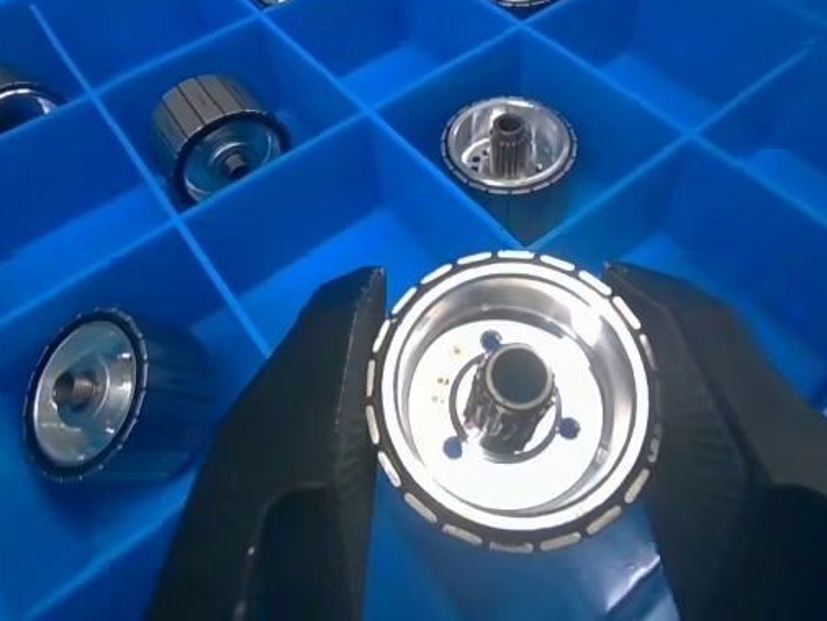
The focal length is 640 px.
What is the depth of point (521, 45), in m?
0.177
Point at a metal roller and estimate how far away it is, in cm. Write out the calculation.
Location: (120, 390)
Edge pixels: (27, 394), (212, 394)
Span in pixels = 212 - 27 = 185 px
Real span ≈ 3.9 cm
Distance from the camera = focal length * real span / span in pixels = 640 * 3.9 / 185 = 13.5 cm
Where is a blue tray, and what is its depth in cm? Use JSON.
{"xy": [775, 190], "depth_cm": 13.5}
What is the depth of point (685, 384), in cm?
7.9
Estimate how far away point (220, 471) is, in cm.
6.6
